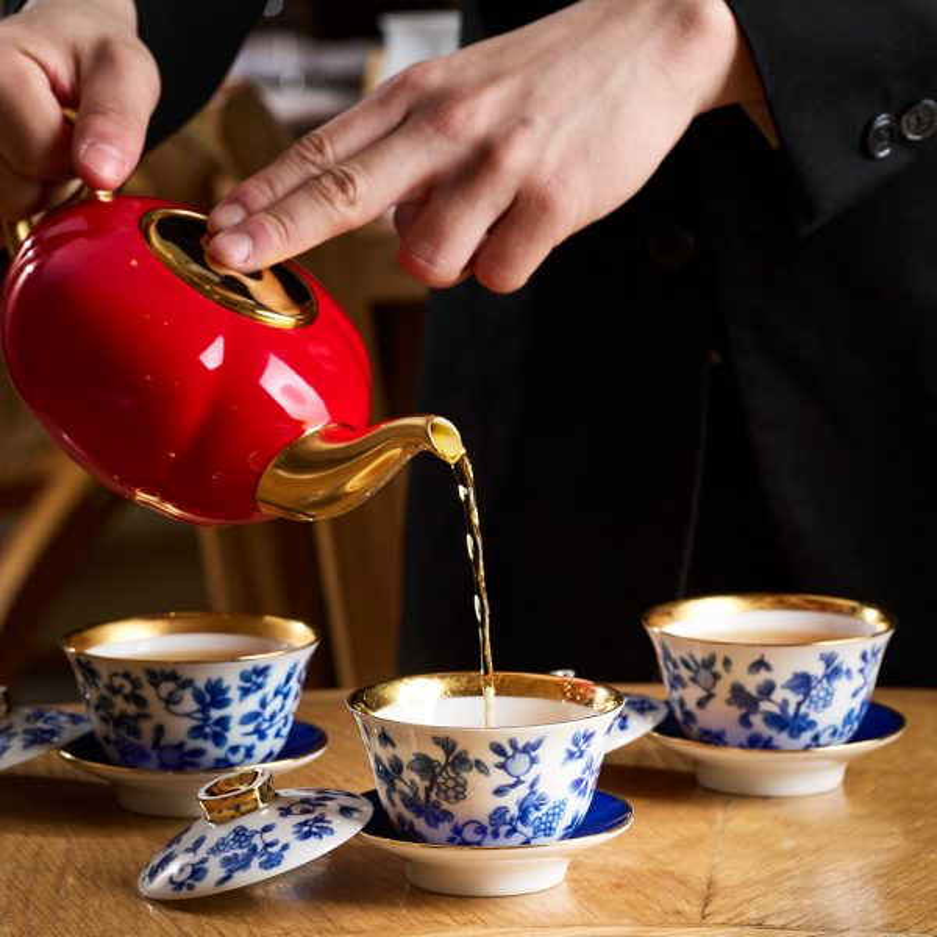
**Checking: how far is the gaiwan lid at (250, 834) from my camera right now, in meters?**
0.946 m, roughly.

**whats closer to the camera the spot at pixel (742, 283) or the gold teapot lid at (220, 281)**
The closer one is the gold teapot lid at (220, 281).

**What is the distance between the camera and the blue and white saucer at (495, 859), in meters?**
About 0.928 m.

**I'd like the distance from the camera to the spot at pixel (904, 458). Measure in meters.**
Approximately 1.301 m.

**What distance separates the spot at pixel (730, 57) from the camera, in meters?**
The depth is 1.102 m.

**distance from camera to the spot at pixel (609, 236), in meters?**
1.313 m.

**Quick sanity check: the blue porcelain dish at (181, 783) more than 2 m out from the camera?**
No

